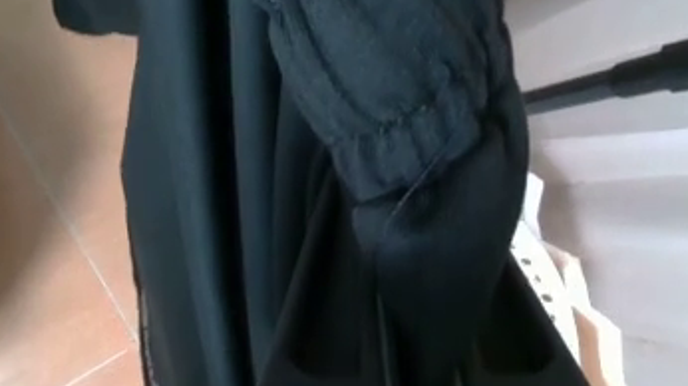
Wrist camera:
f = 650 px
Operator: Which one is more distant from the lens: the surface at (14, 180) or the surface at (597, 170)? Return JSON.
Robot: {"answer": "surface at (597, 170)"}
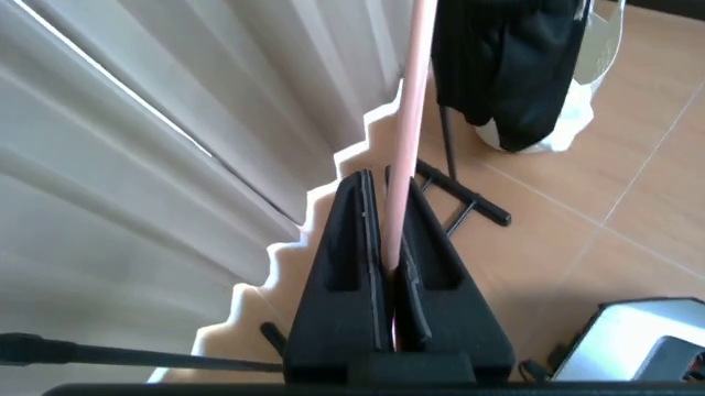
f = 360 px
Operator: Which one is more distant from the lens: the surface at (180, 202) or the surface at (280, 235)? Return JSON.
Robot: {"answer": "surface at (280, 235)"}
